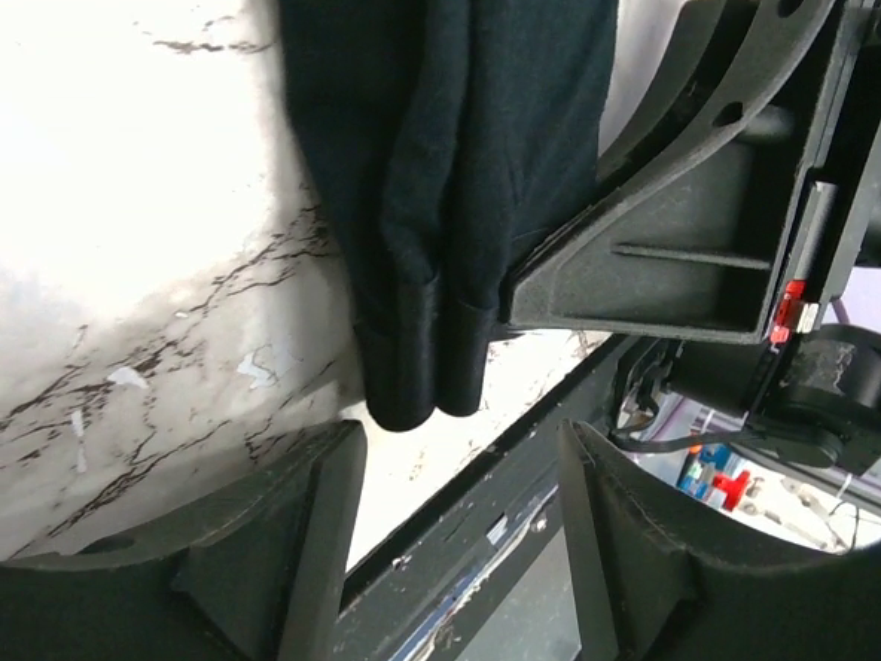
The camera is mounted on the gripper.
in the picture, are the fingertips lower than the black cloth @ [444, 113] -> Yes.
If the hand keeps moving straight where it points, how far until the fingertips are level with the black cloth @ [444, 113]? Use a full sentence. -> For the fingertips to be even with the black cloth @ [444, 113], the arm must advance 0.3 in.
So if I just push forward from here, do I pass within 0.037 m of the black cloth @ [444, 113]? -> No
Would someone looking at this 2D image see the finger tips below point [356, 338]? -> Yes.
